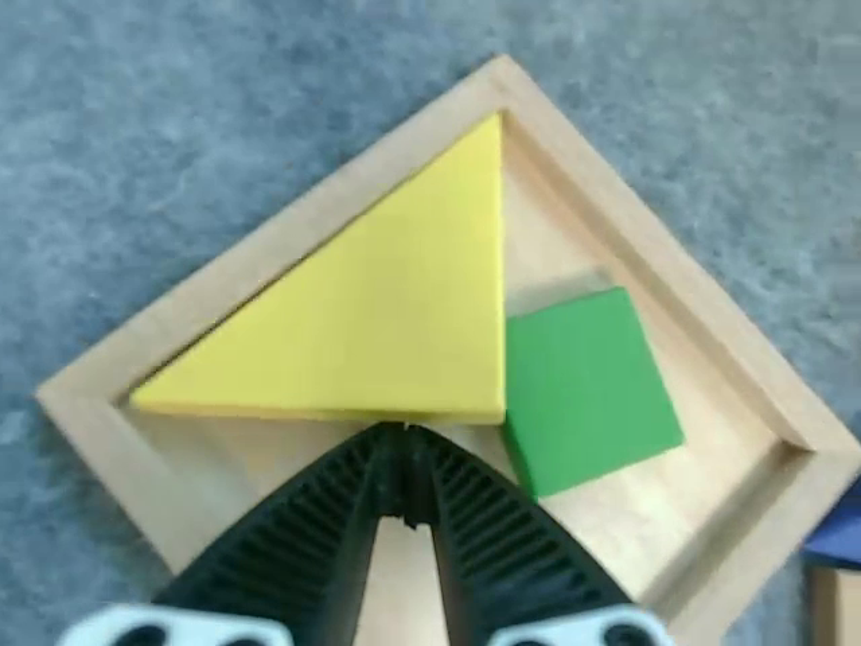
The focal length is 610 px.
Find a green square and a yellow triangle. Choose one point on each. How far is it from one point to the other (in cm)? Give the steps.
Green square: pixel (589, 407), depth ≈ 12.1 cm
Yellow triangle: pixel (381, 329), depth ≈ 11.4 cm
Offset across the image ≈ 4.4 cm
Depth offset = 12.1 - 11.4 = 0.7 cm
Straight-line distance = √(offset across the image² + depth offset²) = √(4.4² + 0.7²) = 4.5 cm
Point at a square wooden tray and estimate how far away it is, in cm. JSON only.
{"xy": [692, 525], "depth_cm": 13.1}
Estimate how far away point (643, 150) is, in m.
0.15
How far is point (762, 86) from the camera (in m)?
0.16
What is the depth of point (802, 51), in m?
0.16
